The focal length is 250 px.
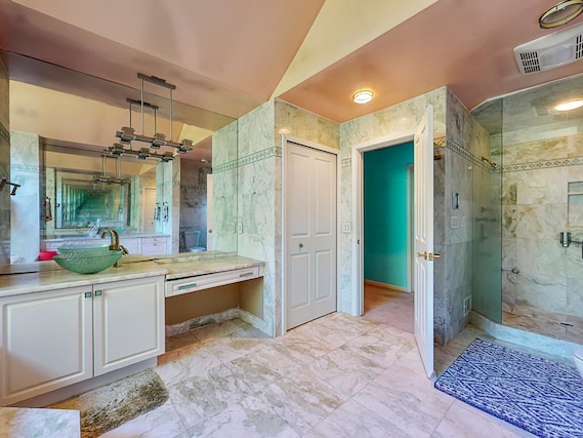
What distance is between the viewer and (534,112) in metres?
2.70

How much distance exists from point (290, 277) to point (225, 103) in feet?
6.29

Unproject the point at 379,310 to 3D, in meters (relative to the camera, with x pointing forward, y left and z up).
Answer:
(3.30, -1.13, -1.18)

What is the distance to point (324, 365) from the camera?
2.08 metres

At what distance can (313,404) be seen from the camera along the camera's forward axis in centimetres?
164

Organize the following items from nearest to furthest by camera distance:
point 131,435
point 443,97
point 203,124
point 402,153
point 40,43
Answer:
point 131,435 < point 40,43 < point 443,97 < point 203,124 < point 402,153

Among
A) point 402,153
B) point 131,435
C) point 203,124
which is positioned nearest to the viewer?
point 131,435

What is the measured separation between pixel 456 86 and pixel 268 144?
178 centimetres

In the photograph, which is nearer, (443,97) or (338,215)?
(443,97)

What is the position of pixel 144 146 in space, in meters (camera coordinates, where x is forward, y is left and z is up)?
(2.38, 1.41, 0.70)

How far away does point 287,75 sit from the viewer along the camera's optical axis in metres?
2.33

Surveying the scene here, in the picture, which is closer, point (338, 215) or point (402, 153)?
point (338, 215)

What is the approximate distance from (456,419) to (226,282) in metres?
1.91

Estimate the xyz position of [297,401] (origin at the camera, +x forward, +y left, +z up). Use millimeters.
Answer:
(1668, -36, -1206)

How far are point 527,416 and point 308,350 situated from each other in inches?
57.7

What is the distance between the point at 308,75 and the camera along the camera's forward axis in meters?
2.14

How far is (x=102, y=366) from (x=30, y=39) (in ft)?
7.28

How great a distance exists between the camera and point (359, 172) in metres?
3.03

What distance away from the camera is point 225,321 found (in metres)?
2.93

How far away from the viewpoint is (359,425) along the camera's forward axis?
1.48 meters

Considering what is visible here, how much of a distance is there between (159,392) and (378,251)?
3735 mm

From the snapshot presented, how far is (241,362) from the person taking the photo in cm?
210

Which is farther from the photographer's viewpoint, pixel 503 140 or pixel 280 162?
pixel 503 140
